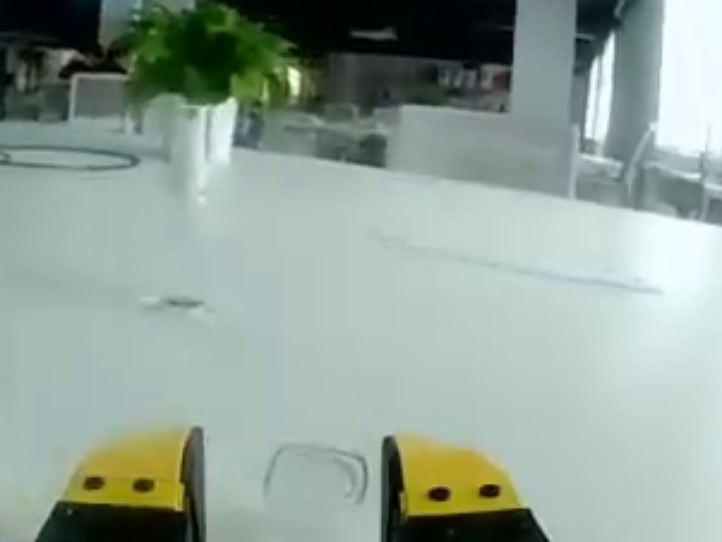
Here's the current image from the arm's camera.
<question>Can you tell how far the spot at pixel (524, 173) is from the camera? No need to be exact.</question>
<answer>1119 mm.</answer>
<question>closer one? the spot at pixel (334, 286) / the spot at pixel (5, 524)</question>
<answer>The spot at pixel (5, 524).</answer>
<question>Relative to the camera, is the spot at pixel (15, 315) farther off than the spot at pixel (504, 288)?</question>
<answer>No.</answer>
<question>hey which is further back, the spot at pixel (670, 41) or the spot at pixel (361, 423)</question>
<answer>The spot at pixel (670, 41).</answer>
